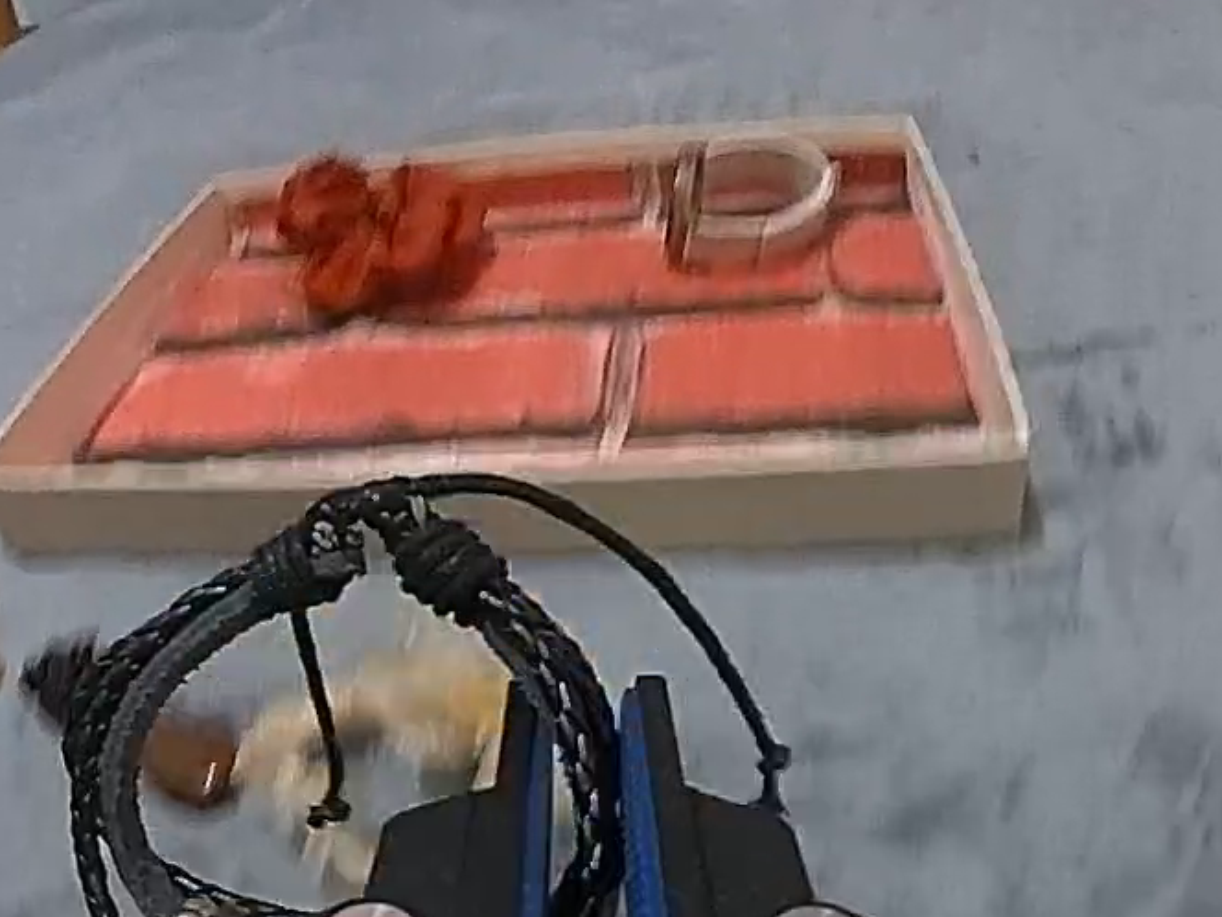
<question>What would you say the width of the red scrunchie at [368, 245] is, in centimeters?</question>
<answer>roughly 8.4 centimetres</answer>
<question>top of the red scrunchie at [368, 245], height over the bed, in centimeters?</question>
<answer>Its top is 4.7 centimetres up.</answer>
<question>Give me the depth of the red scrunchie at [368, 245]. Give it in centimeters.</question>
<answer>The camera is 46.0 centimetres from the red scrunchie at [368, 245].</answer>
